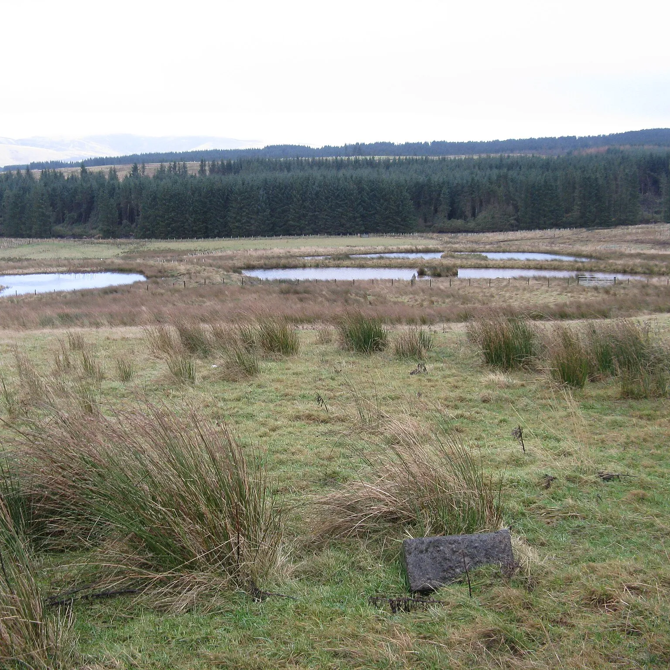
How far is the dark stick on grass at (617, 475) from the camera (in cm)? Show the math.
Edges: (596, 475), (633, 476)
Real size ≈ 29.5 cm
Apparent size = √((633 - 596)² + (476 - 475)²) = 37 px
Focal length ≈ 630 px
Depth = focal length × real size / apparent size = 630 × 29.5 / 37 = 502.3 cm
